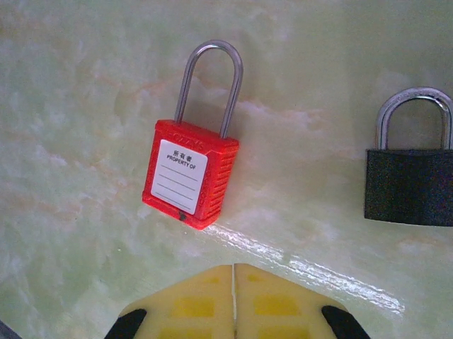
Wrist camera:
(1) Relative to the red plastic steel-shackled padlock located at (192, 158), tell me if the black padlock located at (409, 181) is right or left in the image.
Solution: right
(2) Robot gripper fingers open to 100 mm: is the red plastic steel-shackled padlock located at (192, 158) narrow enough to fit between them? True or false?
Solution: true
